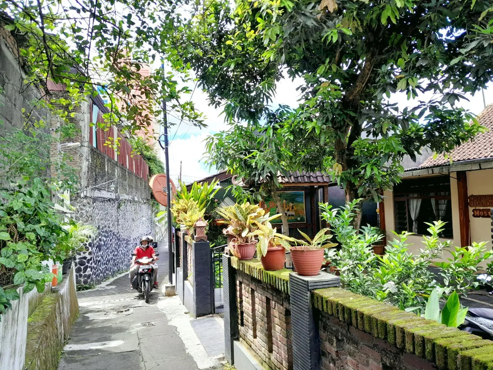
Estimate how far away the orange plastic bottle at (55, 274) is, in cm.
650.0
